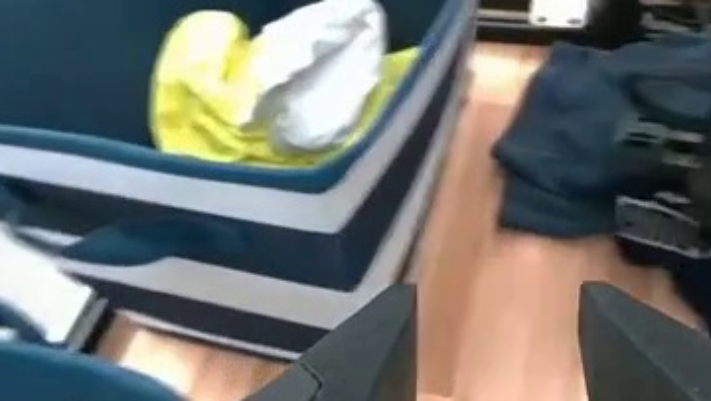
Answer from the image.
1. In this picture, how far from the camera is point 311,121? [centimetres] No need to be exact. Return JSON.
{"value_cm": 47}
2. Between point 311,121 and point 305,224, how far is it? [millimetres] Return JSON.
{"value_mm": 207}
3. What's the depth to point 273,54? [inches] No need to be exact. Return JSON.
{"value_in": 18}
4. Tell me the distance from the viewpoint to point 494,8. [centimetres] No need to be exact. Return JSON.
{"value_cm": 66}
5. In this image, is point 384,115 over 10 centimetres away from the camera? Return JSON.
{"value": true}
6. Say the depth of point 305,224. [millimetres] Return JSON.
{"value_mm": 275}
